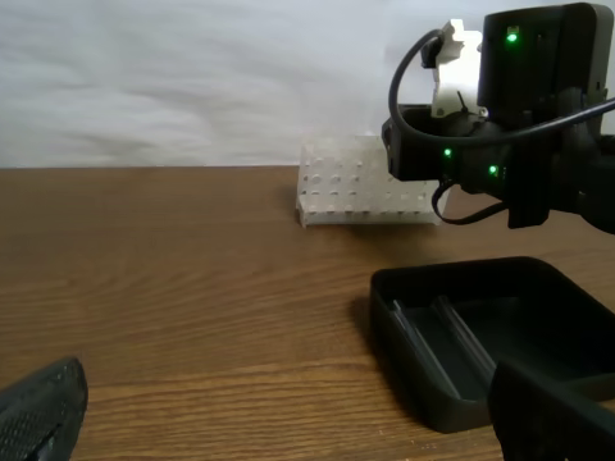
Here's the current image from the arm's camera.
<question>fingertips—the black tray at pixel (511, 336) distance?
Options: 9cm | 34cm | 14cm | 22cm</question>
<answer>34cm</answer>
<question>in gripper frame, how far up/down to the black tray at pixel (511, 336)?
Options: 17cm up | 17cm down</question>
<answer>17cm down</answer>
